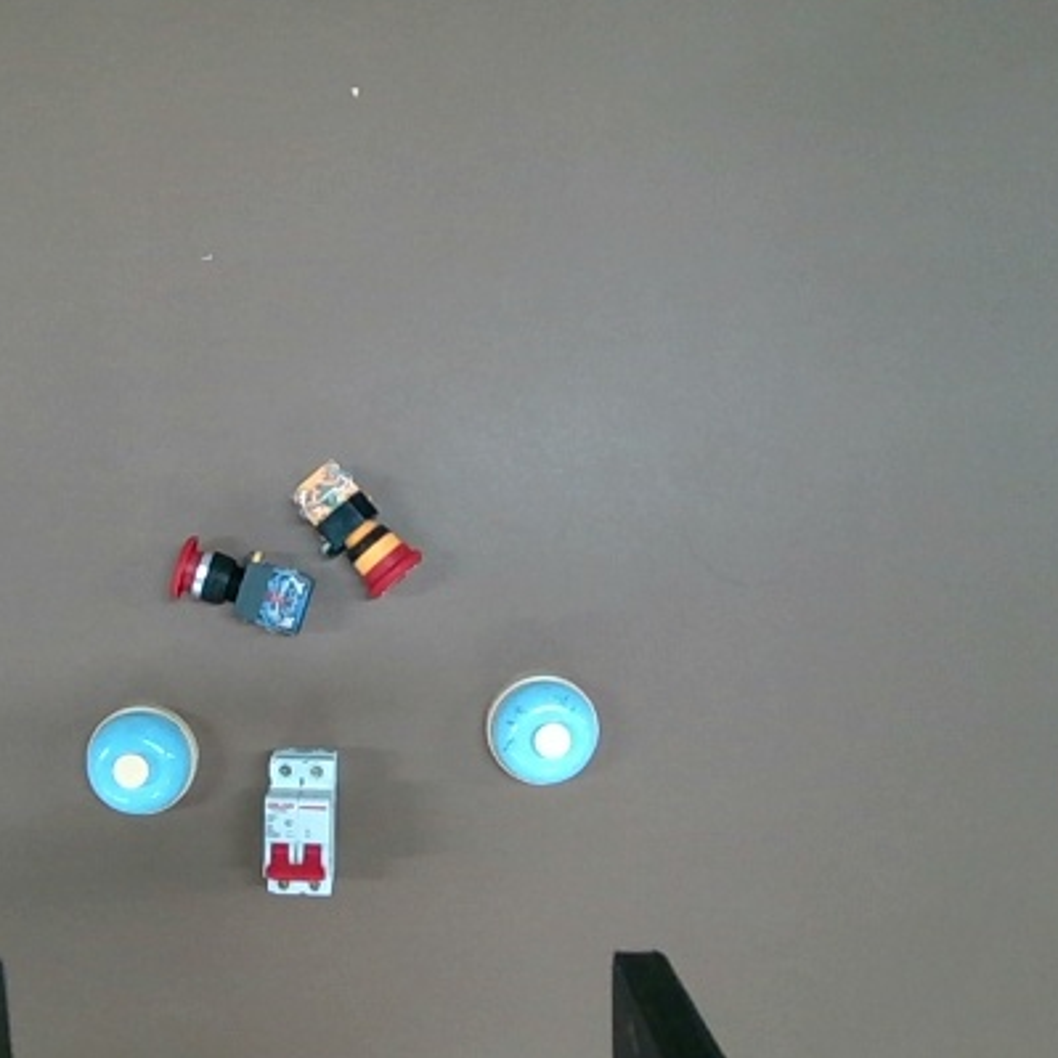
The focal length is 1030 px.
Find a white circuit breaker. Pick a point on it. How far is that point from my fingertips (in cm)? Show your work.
Where the fingertips would meet: at (310, 974), depth ~ 16.4 cm
White circuit breaker: at (303, 770), depth ~ 56.8 cm
Ahead = object depth - fingertip depth = 56.8 - 16.4 = 40.4 cm
Right of the fingertips ~ -3.0 cm
Down from the fingertips ~ 3.4 cm
Total distance = sqrt(ahead**2 + right**2 + down**2) = sqrt(40.4**2 + (-3.0)**2 + 3.4**2) = 40.7 cm
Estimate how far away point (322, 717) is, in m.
0.608
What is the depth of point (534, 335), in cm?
59.3
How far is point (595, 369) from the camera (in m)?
0.594
